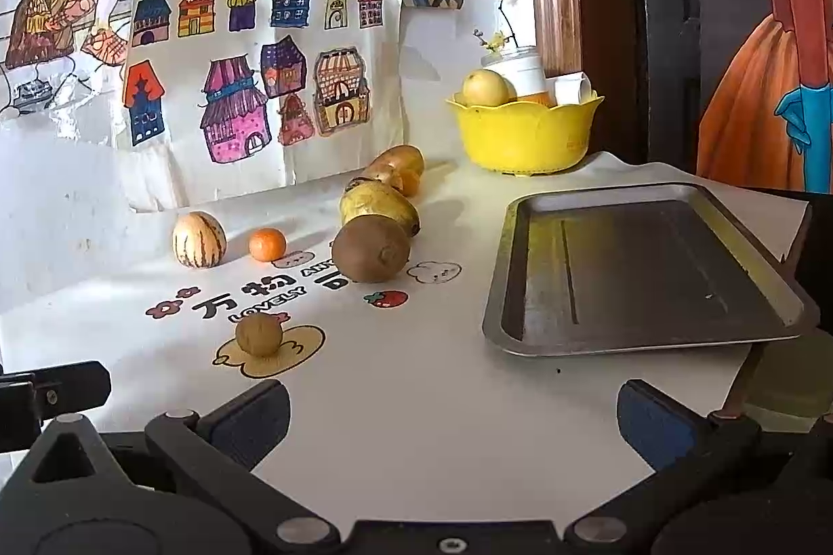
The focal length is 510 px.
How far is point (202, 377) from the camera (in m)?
0.267
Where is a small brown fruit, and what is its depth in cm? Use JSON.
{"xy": [257, 332], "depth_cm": 28.0}
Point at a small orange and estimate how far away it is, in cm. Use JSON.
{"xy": [268, 243], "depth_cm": 42.1}
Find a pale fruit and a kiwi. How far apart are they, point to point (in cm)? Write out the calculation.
Pale fruit: at (482, 90), depth ≈ 56.8 cm
Kiwi: at (370, 252), depth ≈ 35.6 cm
Offset across the image ≈ 21.4 cm
Depth offset = 56.8 − 35.6 = 21.2 cm
Total distance = √(offset across the image² + depth offset²) = √(21.4² + 21.2²) = 30.1 cm
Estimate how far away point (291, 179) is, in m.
0.543
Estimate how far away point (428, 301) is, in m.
0.344
